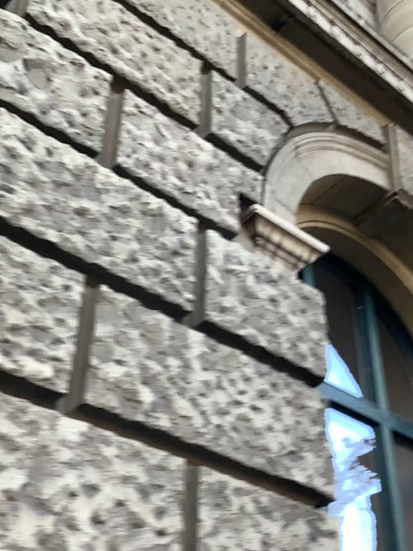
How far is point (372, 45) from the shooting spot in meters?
5.00

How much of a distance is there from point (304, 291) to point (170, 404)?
3.54ft

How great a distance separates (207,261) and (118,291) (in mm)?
502

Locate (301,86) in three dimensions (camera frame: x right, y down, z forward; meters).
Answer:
(0.52, -1.04, 4.42)

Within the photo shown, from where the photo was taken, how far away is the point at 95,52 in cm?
328

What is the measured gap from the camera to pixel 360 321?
187 inches

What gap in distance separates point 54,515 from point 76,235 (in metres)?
0.96

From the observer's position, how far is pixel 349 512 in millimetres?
4068

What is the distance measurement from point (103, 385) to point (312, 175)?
85.8 inches

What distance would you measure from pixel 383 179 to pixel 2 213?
2.76 metres

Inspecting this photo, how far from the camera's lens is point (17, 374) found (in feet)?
7.37

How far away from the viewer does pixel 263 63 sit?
4.27 meters

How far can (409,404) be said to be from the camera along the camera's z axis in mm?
4784

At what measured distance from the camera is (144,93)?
3.36 metres

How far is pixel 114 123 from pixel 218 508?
4.94ft

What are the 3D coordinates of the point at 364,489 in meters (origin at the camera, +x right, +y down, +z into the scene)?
(0.83, 1.13, 4.14)

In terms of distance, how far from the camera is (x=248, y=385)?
9.45 ft

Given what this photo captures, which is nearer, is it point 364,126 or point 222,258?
point 222,258

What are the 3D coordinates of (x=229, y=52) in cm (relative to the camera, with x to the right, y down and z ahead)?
(12, -112, 407)
